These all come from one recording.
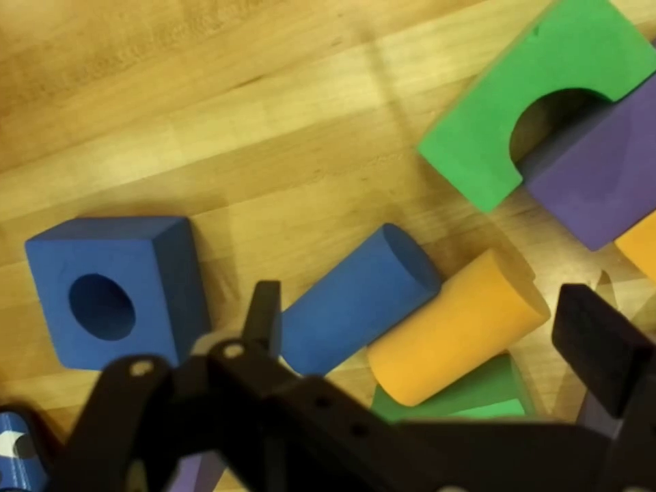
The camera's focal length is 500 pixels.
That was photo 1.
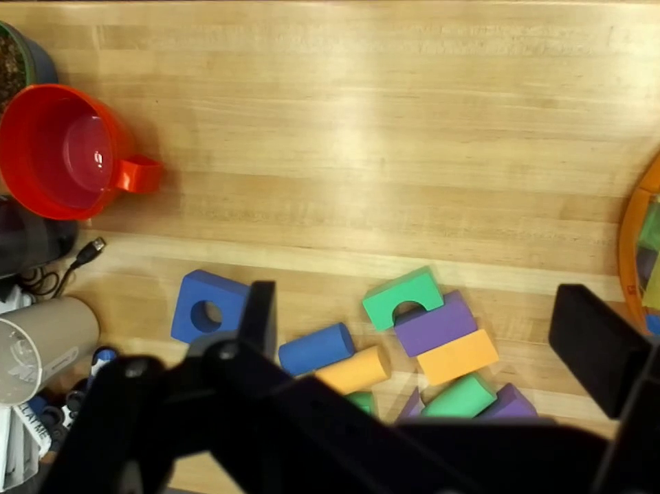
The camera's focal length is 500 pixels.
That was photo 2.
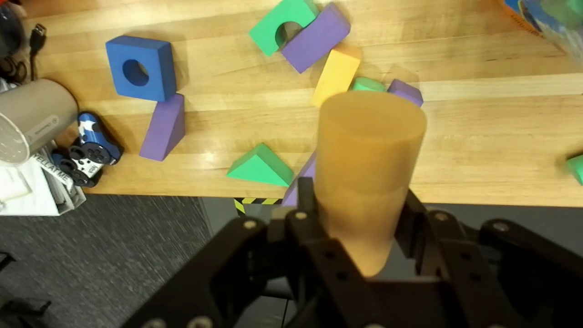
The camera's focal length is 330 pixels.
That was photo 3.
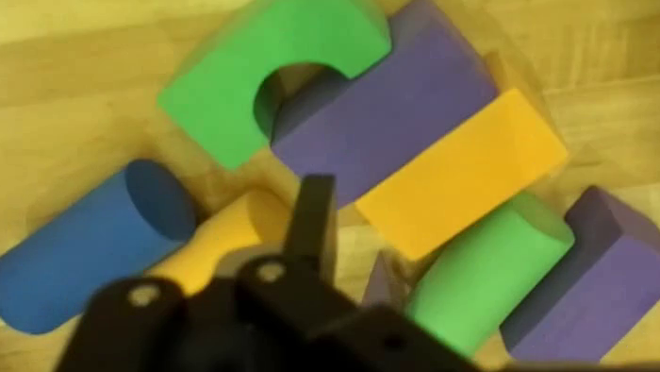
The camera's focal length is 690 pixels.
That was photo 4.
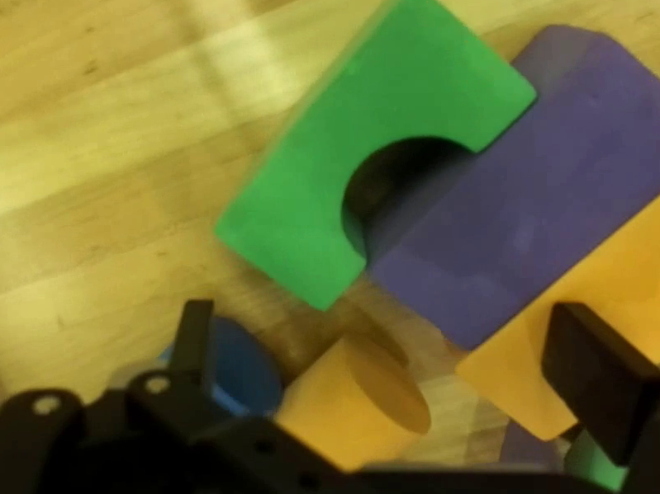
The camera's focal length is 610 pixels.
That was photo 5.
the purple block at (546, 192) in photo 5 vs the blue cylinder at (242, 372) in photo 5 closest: the purple block
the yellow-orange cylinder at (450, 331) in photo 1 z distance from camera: 207 mm
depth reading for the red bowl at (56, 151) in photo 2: 578 mm
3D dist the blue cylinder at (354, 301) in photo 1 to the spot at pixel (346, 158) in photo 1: 69 mm
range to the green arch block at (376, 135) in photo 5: 143 mm
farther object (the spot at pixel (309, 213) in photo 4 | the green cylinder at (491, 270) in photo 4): the green cylinder at (491, 270) in photo 4
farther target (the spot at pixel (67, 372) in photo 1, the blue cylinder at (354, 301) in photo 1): the spot at pixel (67, 372) in photo 1
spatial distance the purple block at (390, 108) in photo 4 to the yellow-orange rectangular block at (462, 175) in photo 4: 36 mm
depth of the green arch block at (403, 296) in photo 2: 516 mm
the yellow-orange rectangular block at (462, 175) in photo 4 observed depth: 243 mm
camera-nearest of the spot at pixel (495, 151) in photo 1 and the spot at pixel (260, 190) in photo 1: the spot at pixel (495, 151) in photo 1
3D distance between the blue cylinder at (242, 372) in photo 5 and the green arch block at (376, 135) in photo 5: 87 mm
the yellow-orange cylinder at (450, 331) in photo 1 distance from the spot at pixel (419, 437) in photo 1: 124 mm
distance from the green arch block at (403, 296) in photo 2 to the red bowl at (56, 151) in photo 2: 427 mm
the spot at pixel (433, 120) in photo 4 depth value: 234 mm
